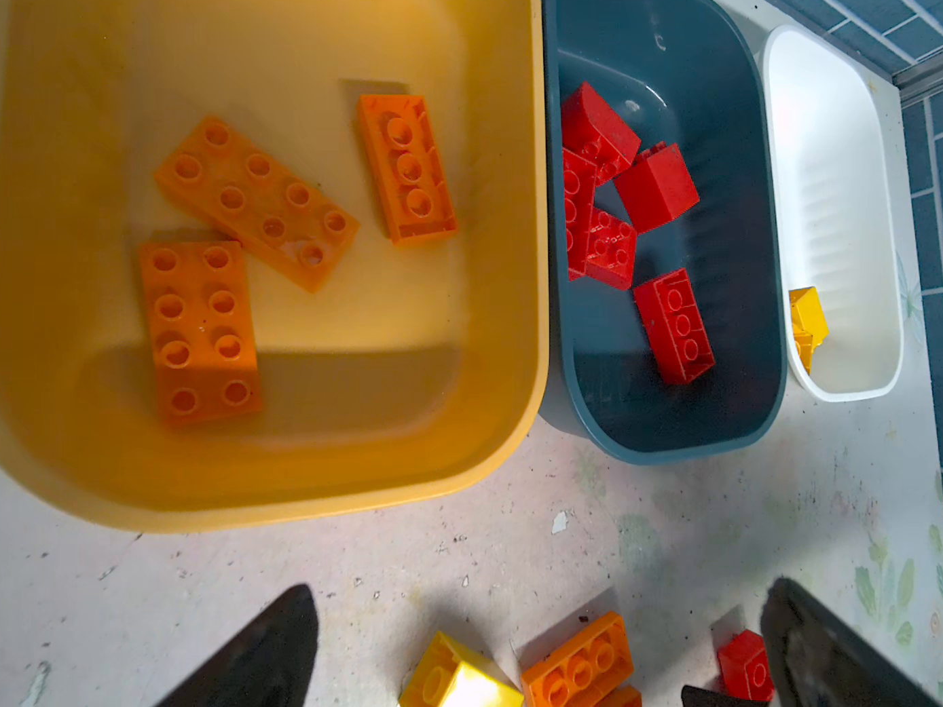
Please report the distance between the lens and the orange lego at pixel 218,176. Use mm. The orange lego at pixel 218,176 is at a depth of 172 mm.
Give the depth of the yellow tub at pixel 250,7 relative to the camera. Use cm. The yellow tub at pixel 250,7 has a depth from the camera of 20.0 cm.
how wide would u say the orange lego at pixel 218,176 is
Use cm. For the orange lego at pixel 218,176, the width is 3.2 cm.
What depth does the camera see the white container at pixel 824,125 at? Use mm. In camera coordinates, the white container at pixel 824,125 has a depth of 386 mm.
